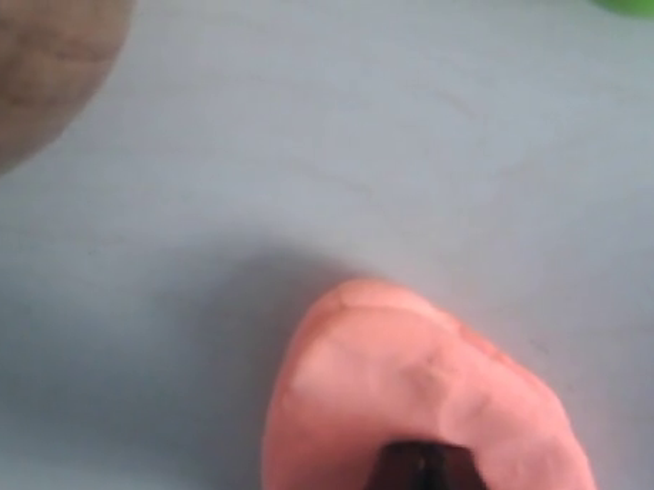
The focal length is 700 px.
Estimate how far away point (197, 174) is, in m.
0.110
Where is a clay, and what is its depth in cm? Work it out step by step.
Position in the image: (382, 369)
Edge pixels: (265, 433), (566, 414)
Apparent span = √((566 - 265)² + (433 - 414)²) = 302 px
True span ≈ 4.9 cm
Depth = focal length × true span / apparent span = 700 × 4.9 / 302 = 11.4 cm
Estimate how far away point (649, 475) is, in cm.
12.6
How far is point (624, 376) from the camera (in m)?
0.120
